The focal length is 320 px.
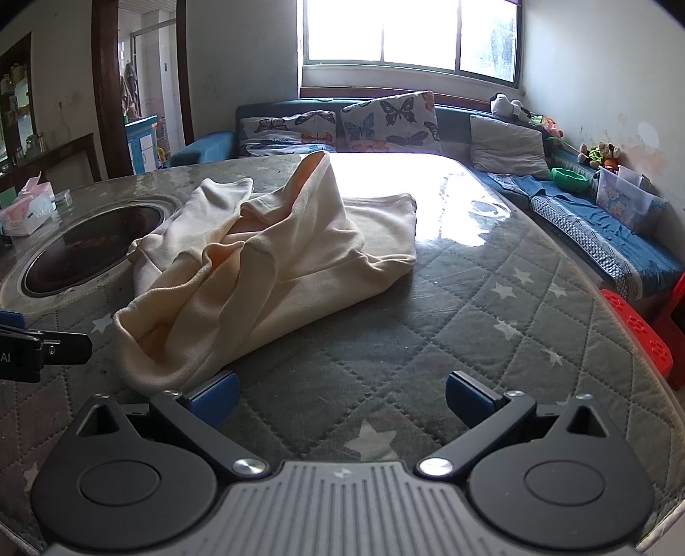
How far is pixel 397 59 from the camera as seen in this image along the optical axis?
2.328 m

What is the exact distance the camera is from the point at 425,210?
36.9 centimetres

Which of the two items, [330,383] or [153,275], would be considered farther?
[153,275]

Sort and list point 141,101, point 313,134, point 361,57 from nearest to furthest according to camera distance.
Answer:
point 313,134 < point 361,57 < point 141,101

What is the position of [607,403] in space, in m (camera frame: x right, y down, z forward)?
(0.171, 0.077, 0.139)

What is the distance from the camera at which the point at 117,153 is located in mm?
2011

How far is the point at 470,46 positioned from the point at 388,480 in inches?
129.77

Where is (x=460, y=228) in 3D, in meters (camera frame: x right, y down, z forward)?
(0.129, -0.056, 0.331)

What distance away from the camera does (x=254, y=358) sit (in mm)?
181

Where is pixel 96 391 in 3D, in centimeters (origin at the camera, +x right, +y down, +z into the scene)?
(-15.8, 6.9, 14.8)

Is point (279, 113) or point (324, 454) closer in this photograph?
point (324, 454)

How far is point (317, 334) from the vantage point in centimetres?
19.8

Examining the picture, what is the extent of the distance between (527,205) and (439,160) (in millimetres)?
1203

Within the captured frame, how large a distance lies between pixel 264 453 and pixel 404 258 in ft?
0.555

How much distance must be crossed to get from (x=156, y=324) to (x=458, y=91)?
3007 millimetres

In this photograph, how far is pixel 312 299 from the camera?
0.669 feet

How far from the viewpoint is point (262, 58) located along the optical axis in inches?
67.35

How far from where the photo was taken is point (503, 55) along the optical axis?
2208mm

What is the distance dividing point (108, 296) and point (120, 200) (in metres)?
0.333

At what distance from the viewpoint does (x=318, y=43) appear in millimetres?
2234

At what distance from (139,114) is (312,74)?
2571 millimetres

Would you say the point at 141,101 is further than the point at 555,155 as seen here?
Yes

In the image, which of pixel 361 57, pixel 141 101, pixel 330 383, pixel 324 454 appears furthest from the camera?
pixel 141 101
